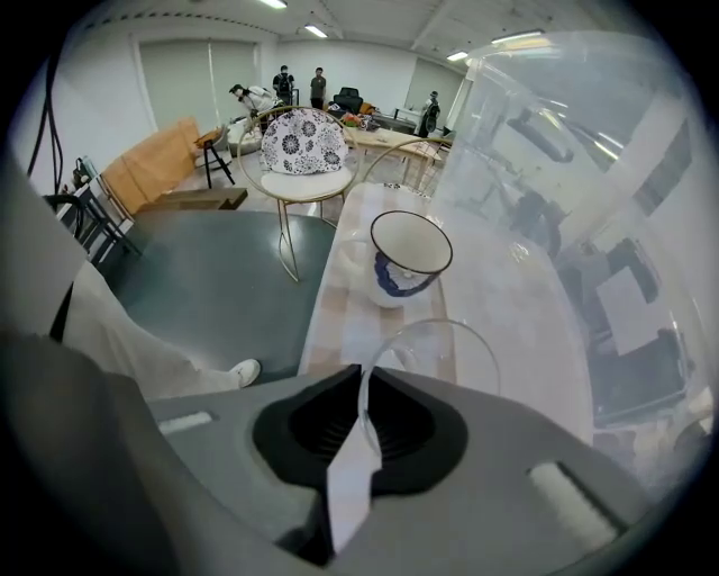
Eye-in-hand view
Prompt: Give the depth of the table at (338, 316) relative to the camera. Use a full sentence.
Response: From where the picture was taken, the table at (338, 316) is about 192mm away.

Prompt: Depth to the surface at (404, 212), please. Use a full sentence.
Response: The range from the camera to the surface at (404, 212) is 160mm.

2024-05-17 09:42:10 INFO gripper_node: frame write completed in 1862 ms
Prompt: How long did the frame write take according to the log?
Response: 1862 ms

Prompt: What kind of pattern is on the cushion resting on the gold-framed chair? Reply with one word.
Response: Floral

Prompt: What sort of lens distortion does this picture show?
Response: Strong fisheye curvature

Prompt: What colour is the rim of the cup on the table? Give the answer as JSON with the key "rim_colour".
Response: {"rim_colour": "black"}

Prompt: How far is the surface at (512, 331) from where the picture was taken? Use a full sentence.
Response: The surface at (512, 331) has a depth from the camera of 220mm.

